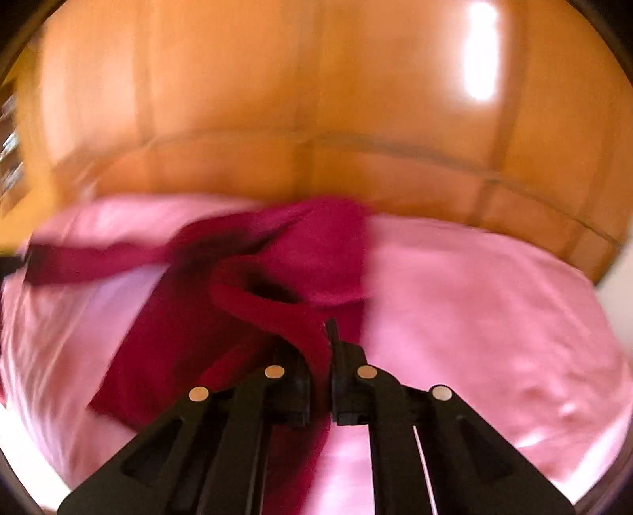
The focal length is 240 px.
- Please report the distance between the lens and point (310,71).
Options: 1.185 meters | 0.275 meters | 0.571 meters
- 0.275 meters
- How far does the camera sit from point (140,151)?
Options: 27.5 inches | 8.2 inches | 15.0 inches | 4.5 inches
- 15.0 inches
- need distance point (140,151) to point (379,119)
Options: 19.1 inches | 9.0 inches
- 19.1 inches
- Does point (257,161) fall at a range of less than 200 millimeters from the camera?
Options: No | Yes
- No
